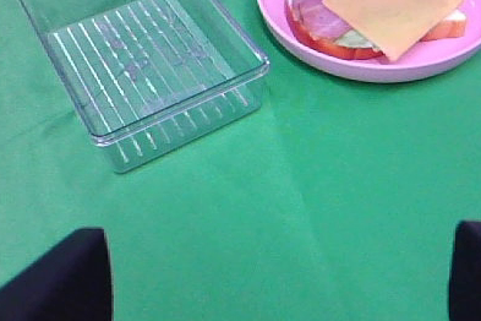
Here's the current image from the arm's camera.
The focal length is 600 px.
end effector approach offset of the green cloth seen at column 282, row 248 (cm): 23
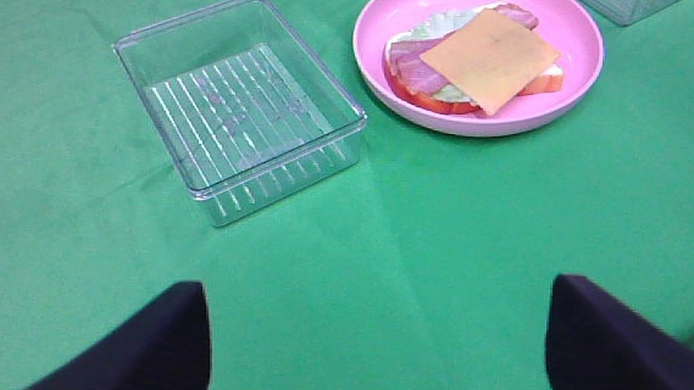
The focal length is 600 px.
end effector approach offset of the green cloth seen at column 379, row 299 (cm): 23
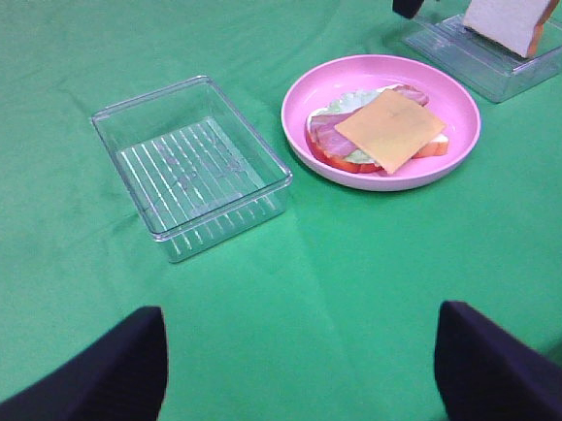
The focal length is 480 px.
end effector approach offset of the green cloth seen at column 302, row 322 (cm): 23
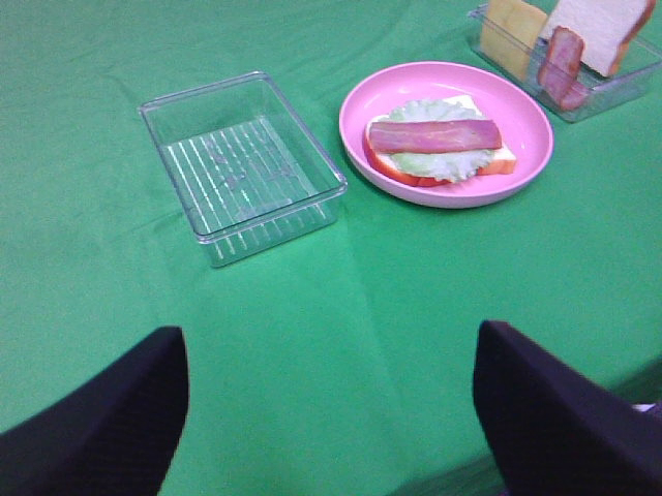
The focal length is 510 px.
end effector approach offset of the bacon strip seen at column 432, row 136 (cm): 39
